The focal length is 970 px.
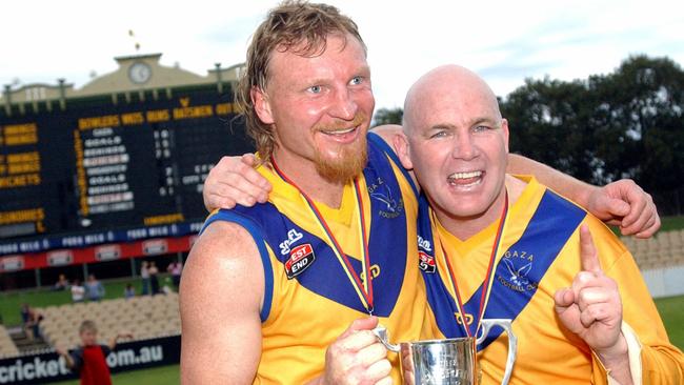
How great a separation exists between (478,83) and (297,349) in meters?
1.18

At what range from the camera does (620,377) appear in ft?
9.99

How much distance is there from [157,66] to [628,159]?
2422cm

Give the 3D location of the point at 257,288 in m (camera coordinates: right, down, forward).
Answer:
(-0.28, 0.32, 3.25)

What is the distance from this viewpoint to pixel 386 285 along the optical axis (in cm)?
355

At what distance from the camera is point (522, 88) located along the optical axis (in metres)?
44.6

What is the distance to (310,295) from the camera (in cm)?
337

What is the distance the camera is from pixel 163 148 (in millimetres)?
22938

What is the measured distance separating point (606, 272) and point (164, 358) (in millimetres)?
14739

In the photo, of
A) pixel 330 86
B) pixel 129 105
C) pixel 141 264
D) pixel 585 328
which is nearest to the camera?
pixel 585 328

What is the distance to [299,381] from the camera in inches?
133

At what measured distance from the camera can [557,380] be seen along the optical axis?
3.52 metres

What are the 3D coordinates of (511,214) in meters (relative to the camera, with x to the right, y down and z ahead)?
(0.64, 0.08, 3.66)

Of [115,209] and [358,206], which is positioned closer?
[358,206]

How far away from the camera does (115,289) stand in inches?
1216

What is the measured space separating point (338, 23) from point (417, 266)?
971 mm

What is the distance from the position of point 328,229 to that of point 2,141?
21214 millimetres

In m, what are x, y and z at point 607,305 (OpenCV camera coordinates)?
(0.77, 0.33, 2.81)

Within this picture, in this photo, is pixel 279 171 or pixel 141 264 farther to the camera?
pixel 141 264

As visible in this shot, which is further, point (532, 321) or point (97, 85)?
point (97, 85)

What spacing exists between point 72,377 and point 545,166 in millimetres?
14276

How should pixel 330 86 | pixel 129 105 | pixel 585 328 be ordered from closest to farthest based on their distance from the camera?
pixel 585 328, pixel 330 86, pixel 129 105

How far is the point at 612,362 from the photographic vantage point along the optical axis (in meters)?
3.03
